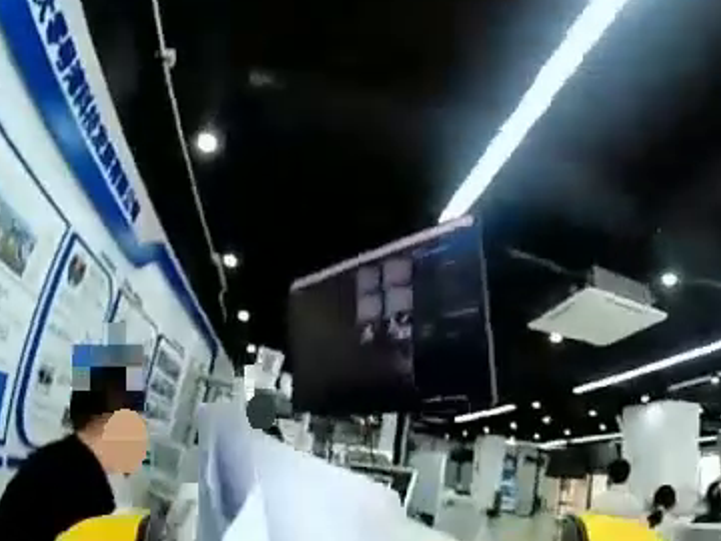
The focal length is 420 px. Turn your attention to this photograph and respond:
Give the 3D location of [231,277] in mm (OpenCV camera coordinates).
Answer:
(-1409, 55, 4471)

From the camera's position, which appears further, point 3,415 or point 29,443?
point 29,443

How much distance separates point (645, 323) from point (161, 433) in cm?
452.5

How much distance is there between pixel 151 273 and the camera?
2.988 metres

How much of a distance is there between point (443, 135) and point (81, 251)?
2.104 meters

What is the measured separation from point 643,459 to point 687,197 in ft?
14.246

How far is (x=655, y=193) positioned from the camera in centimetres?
219.0

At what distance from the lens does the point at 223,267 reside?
427.7cm

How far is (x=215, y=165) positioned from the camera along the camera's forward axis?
2.924 m

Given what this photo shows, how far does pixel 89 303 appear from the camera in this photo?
6.749 feet

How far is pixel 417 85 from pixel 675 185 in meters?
1.705

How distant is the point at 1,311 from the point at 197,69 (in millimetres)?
1681

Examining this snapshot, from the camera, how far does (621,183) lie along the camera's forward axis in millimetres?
2230

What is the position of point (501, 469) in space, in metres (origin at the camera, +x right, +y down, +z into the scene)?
(1.789, 2.448, 4.640)

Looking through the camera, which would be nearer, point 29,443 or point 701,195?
point 29,443

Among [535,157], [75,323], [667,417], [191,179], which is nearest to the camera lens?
[75,323]

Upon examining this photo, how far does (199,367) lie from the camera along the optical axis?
189.30 inches

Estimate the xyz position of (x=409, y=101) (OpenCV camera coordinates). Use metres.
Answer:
(0.265, -0.938, 2.182)

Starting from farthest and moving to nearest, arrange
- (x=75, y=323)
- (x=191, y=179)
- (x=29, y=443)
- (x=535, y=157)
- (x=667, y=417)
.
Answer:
(x=667, y=417) → (x=191, y=179) → (x=535, y=157) → (x=75, y=323) → (x=29, y=443)

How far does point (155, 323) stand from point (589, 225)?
11.321 ft

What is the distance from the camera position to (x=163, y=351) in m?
3.479

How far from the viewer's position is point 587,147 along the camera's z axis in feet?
6.903

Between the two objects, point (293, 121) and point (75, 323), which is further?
point (293, 121)
